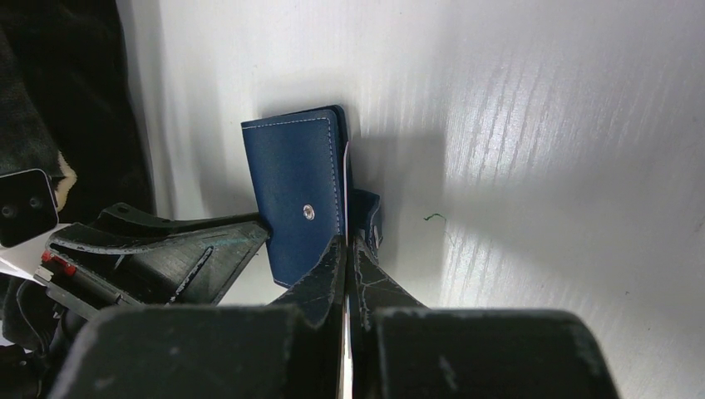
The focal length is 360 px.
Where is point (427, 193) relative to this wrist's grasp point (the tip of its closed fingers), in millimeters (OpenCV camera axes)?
(35, -20, 8)

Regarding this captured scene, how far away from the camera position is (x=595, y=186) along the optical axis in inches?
4.51

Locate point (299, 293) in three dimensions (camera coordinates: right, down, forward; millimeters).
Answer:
(-12, 22, 86)

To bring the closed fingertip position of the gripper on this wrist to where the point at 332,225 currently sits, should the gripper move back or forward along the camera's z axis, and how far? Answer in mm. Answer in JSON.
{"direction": "forward", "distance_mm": 32}

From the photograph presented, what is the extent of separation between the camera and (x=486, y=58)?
127mm

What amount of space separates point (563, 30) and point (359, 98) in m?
0.085

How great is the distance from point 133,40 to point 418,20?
0.292m

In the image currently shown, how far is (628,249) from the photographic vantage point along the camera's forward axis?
0.113 m

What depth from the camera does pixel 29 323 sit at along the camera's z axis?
0.248m

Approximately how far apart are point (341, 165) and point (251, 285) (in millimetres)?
163

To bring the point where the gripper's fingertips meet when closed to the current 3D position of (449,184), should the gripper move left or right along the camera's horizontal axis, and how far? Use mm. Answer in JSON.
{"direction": "right", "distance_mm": 43}

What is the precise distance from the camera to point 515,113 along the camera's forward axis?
125 millimetres

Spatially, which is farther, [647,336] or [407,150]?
[407,150]

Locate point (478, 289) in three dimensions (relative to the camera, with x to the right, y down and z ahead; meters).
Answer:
(0.055, 0.038, 0.153)

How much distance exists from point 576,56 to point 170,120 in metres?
0.302

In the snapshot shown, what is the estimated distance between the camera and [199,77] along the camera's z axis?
10.21 inches

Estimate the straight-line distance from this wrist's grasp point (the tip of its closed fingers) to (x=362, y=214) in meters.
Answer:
0.027

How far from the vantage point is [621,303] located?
4.66 inches

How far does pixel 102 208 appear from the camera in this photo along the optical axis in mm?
338

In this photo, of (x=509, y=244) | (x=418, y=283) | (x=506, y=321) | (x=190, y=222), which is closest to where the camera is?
(x=506, y=321)

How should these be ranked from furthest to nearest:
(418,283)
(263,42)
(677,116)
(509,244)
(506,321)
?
1. (263,42)
2. (418,283)
3. (509,244)
4. (677,116)
5. (506,321)

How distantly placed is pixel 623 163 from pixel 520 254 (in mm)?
47

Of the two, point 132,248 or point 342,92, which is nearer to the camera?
point 342,92

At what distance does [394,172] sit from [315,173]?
4.0cm

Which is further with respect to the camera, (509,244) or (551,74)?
(509,244)

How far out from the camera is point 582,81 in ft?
0.360

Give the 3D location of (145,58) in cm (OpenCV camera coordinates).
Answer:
(-17.9, -12.4, 31.1)
